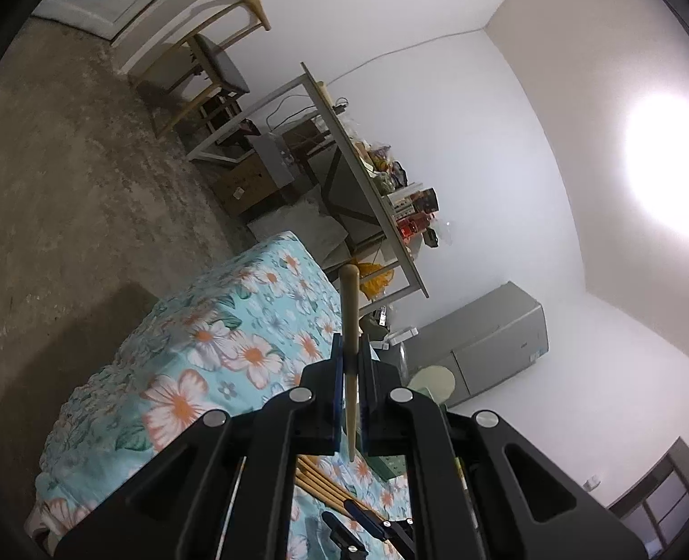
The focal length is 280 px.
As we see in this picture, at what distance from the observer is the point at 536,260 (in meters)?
2.42

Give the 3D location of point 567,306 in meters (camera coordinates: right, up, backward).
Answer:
(2.619, -0.327, -2.465)

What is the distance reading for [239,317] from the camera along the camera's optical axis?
11.25 inches

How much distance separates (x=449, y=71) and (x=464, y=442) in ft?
9.66

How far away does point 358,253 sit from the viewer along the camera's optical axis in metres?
2.04

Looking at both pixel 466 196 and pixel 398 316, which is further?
pixel 398 316

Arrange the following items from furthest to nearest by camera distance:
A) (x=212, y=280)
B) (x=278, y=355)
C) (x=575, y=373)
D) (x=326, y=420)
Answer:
(x=575, y=373) → (x=212, y=280) → (x=278, y=355) → (x=326, y=420)

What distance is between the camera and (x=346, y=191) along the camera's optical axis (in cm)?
206.8

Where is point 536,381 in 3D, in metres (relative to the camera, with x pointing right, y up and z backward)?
(1.774, -0.957, -1.989)

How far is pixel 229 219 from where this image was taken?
1.35 meters

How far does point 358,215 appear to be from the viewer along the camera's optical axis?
2.07m

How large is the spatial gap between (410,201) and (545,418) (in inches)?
80.78

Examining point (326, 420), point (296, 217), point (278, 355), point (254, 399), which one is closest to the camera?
point (326, 420)

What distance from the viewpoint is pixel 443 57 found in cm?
190.9

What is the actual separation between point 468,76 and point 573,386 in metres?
3.04

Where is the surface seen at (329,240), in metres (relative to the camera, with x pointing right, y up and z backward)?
(-0.093, 0.250, -1.726)

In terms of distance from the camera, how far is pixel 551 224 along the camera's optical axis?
7.576ft

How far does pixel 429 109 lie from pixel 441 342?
6.927 ft

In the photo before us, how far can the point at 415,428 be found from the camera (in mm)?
64

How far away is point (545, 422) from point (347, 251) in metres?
2.11

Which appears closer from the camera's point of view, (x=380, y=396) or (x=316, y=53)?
(x=380, y=396)

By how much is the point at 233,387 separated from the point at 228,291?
133mm

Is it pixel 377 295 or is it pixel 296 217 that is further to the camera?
pixel 377 295
